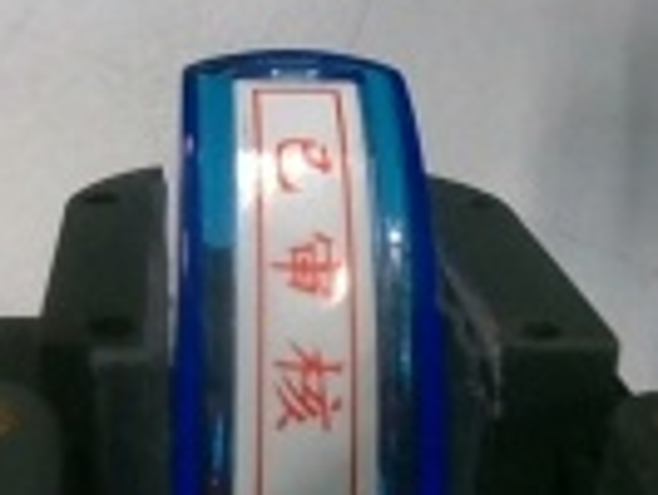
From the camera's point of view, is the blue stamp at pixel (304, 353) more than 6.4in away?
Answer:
nope
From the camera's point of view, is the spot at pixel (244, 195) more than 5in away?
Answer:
nope
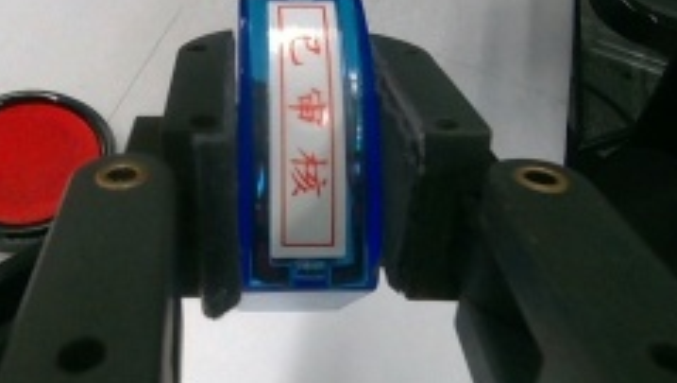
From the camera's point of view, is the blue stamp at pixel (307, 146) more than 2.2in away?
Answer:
yep
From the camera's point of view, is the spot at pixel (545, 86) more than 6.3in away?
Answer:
yep
